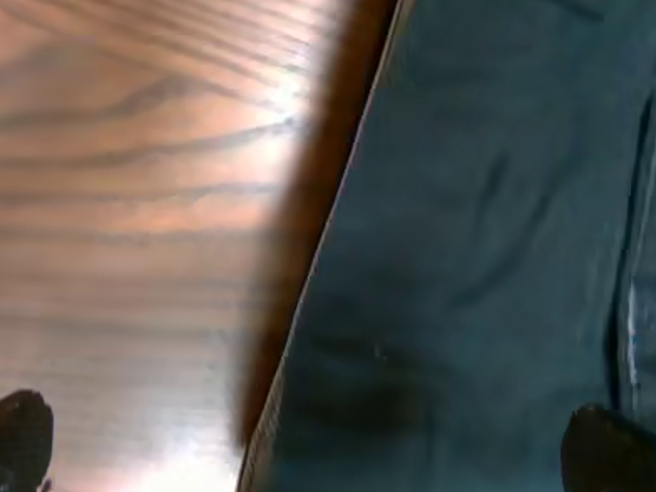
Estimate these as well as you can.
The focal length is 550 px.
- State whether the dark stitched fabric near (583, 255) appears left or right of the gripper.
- right
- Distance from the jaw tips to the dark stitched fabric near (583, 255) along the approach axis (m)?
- 0.085 metres
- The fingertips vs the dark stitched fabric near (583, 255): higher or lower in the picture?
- lower
